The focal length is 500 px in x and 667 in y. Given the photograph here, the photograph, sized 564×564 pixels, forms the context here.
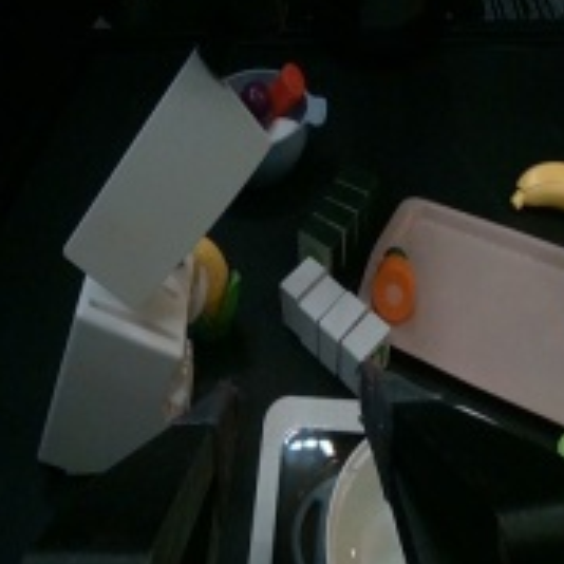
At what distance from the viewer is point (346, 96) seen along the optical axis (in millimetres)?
715

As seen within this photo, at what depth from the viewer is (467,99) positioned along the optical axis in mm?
694

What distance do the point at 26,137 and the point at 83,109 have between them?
93 mm

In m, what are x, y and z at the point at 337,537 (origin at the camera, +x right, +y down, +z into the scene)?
(0.029, 0.100, 0.253)

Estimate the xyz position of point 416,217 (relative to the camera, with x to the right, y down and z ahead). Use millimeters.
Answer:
(151, -54, 558)

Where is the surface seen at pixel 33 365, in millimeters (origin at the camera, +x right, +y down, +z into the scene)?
(-239, 61, 477)

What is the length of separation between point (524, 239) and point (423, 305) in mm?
130

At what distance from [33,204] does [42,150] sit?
0.306 feet

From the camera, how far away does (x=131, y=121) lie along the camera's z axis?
711mm

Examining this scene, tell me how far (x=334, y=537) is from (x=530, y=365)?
27.3 centimetres

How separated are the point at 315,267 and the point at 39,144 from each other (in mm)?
451

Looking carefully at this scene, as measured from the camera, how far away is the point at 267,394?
1.447 ft

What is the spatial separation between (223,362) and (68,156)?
0.361 meters

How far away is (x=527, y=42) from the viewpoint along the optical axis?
2.552 ft

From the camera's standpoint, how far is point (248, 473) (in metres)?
0.393

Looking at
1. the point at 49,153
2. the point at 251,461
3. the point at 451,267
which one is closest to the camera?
the point at 251,461

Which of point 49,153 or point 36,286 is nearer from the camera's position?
point 36,286

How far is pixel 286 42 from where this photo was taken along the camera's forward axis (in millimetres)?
815

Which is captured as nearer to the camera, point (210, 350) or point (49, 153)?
point (210, 350)

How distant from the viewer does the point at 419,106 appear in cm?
69.0

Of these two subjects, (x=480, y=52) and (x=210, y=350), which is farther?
(x=480, y=52)

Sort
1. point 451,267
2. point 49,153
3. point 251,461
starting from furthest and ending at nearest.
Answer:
point 49,153 → point 451,267 → point 251,461

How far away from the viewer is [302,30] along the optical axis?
2.736 feet
